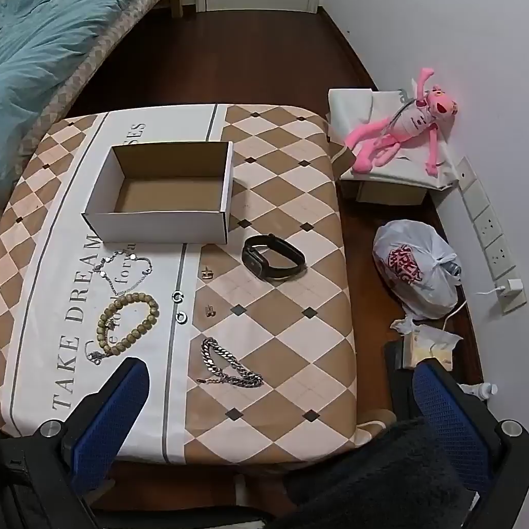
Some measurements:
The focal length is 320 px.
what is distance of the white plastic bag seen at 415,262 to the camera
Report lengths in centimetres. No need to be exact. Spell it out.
seventy-two centimetres
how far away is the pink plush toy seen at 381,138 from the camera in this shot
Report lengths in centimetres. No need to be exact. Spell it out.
eighty-eight centimetres
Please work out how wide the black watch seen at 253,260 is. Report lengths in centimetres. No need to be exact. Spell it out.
eight centimetres
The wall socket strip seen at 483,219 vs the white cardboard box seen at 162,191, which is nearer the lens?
the white cardboard box
